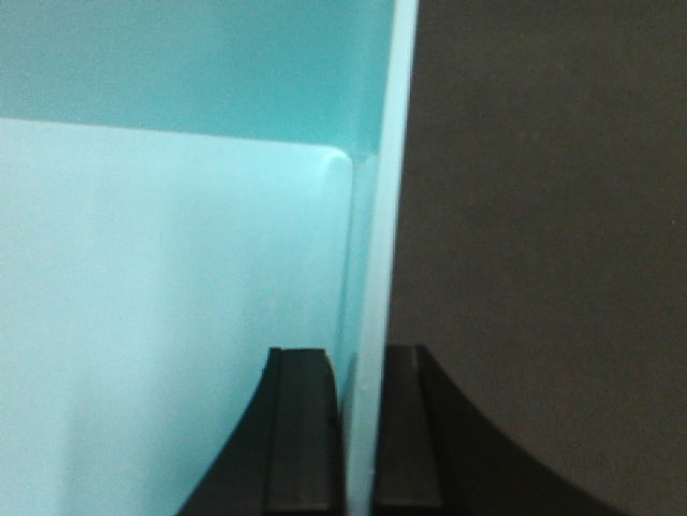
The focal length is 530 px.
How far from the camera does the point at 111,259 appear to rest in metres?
0.205

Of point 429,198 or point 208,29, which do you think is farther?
point 429,198

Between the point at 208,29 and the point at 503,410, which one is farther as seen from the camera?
the point at 503,410

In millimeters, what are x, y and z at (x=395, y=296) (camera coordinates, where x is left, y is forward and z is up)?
(-49, 494, -51)

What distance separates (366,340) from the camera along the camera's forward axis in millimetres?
98

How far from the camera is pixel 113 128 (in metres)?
0.219

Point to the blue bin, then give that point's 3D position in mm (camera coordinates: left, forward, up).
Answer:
(161, 270), at (71, 208, -11)

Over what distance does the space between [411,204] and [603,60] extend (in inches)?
13.21

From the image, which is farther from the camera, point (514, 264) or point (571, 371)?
point (514, 264)

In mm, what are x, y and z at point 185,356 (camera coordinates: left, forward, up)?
(63, 211, -46)

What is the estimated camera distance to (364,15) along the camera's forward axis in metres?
0.159

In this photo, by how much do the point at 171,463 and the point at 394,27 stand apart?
184 mm

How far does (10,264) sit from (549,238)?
0.459 meters

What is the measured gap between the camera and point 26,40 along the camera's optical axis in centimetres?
18.4

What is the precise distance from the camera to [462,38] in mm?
702

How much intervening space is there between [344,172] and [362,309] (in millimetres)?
130

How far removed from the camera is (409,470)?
0.078m

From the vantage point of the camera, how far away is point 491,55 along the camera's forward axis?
68.1cm
